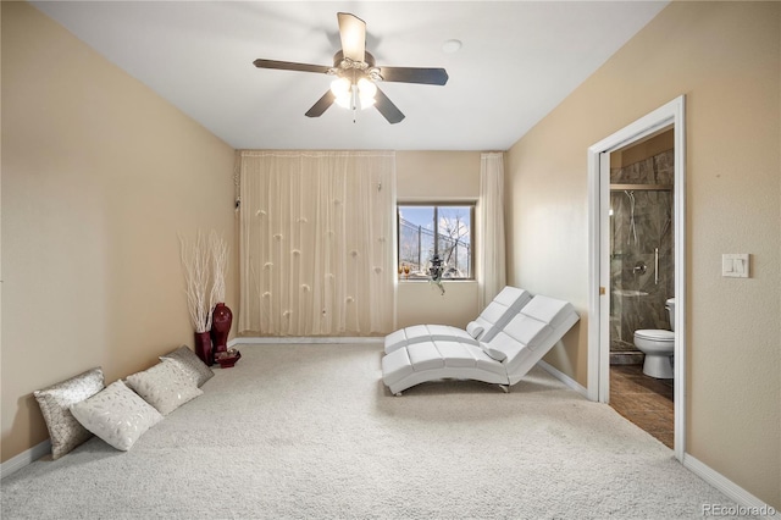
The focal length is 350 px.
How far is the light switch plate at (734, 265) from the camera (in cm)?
162.2
